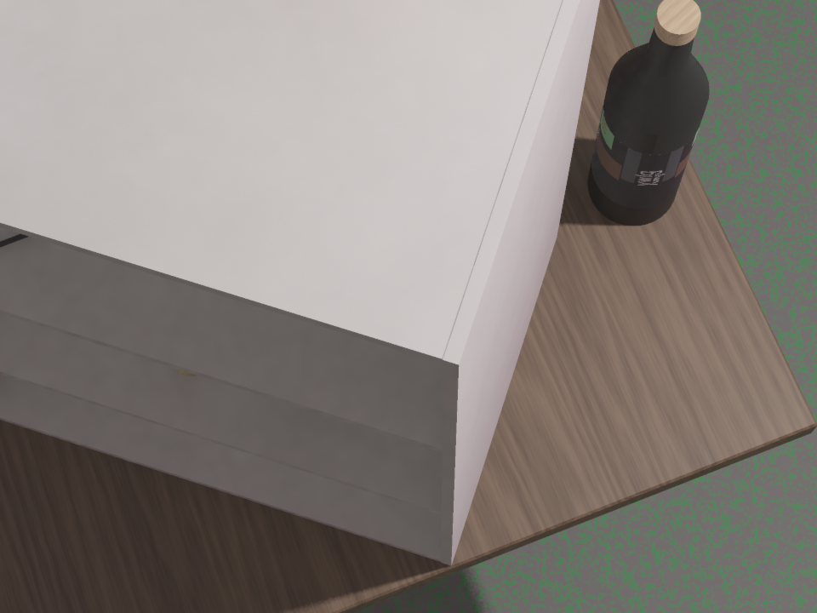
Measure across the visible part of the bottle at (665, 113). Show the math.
Real size ≈ 7.3 cm
Endpoints: (604, 101), (700, 121)
Size in pixels = √((700 - 604)² + (121 - 101)²) = 98 px
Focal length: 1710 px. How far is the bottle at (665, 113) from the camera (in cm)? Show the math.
Distance = focal length · real size / size in pixels = 1710 · 7.3 / 98 = 127.4 cm
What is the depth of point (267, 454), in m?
1.19
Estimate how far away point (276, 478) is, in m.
1.37
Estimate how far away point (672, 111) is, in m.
1.25
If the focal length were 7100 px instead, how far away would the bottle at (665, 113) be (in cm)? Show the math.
Distance = focal length · real size / size in pixels = 7100 · 7.3 / 98 = 528.9 cm
